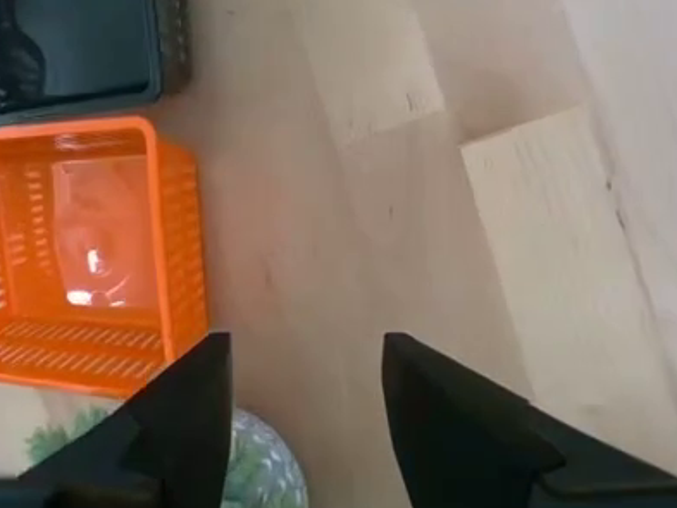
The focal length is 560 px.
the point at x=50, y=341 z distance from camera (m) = 0.265
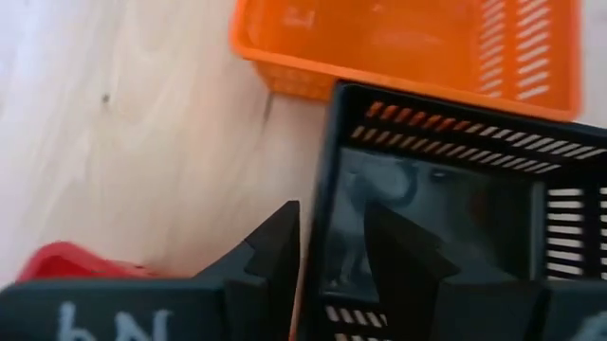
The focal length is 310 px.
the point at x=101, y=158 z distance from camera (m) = 0.158
